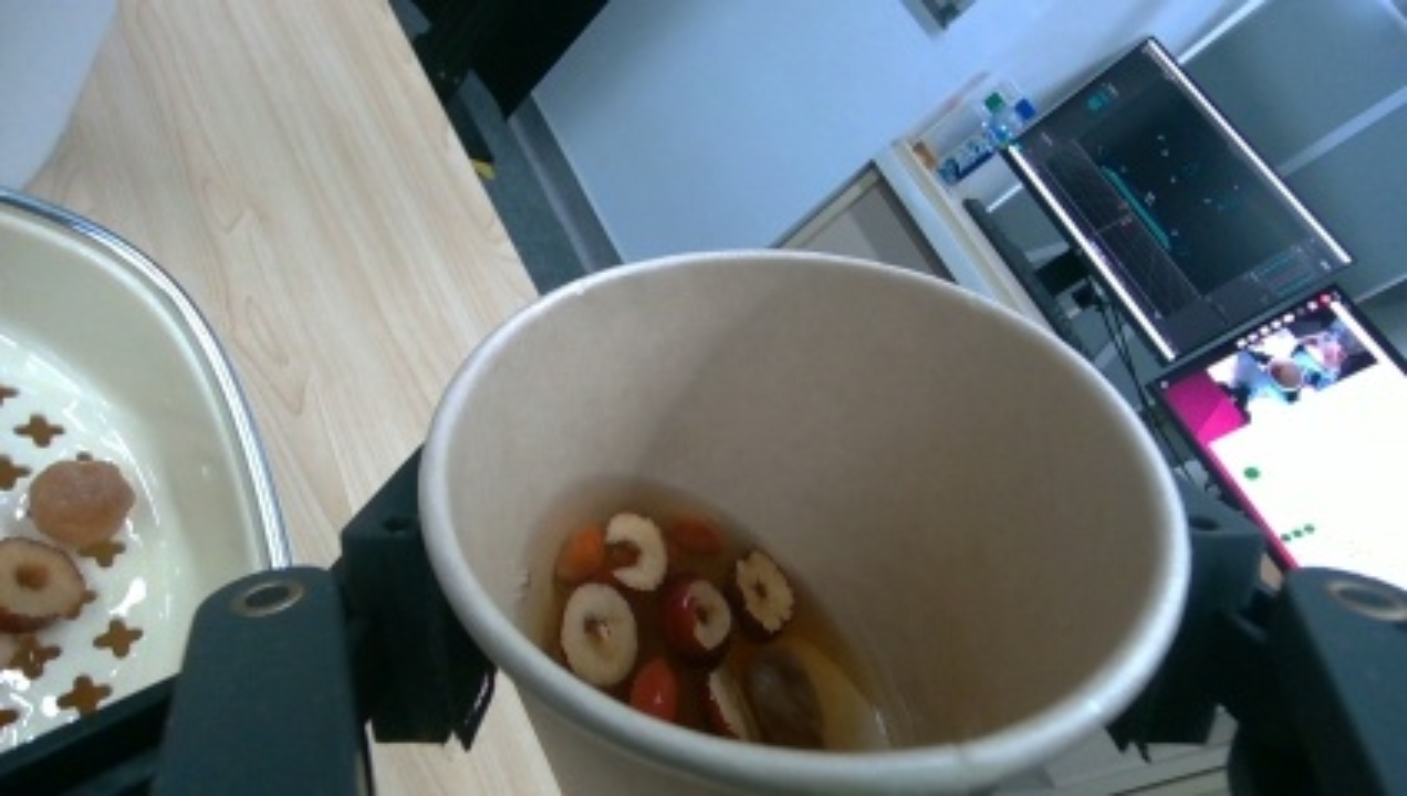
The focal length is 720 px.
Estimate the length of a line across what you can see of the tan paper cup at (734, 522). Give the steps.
True size ≈ 7.0 cm
Opposite edges: (426, 522), (1183, 522)
Size in pixels = 1183 - 426 = 757 px
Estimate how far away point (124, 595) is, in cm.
14.2
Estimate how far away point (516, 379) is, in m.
0.087
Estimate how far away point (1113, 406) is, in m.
0.078
